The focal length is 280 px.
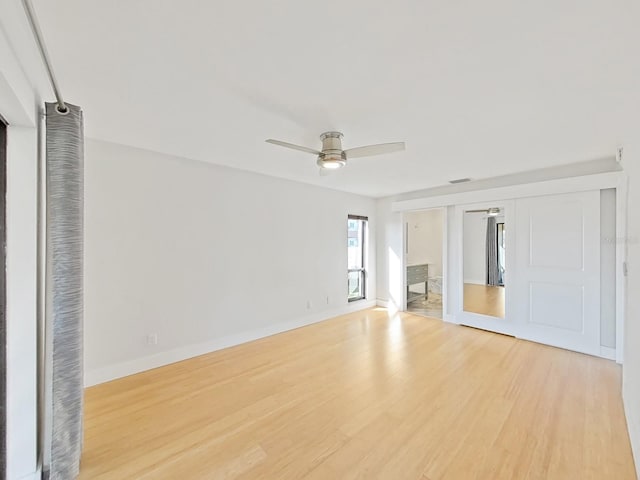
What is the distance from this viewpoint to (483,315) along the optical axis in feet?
14.8

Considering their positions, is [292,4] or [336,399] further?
[336,399]

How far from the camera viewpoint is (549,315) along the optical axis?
150 inches

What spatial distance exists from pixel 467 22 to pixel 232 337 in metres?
3.90

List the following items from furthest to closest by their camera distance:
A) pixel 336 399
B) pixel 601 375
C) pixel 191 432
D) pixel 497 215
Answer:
1. pixel 497 215
2. pixel 601 375
3. pixel 336 399
4. pixel 191 432

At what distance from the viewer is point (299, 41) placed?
1461 mm

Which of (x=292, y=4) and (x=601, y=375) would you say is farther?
(x=601, y=375)

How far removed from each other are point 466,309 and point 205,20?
16.7ft

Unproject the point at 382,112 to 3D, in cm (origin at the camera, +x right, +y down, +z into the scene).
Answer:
(50, -101, 221)

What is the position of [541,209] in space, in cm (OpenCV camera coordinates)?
(309, -43, 389)

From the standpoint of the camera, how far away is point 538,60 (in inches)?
62.9

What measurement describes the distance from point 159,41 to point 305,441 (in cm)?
262

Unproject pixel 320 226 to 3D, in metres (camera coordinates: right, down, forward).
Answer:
(0.01, -0.24, 4.97)

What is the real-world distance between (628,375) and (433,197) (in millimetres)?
3350

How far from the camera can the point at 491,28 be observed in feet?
4.48

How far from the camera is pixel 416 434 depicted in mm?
2031

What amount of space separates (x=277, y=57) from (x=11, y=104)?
4.28 feet

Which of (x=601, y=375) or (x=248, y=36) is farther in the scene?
(x=601, y=375)

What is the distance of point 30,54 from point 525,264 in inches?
211

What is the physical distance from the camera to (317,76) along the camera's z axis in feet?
5.74

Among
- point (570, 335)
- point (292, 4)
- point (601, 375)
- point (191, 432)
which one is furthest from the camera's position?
point (570, 335)

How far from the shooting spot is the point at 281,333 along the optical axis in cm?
431

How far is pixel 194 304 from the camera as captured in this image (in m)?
3.45
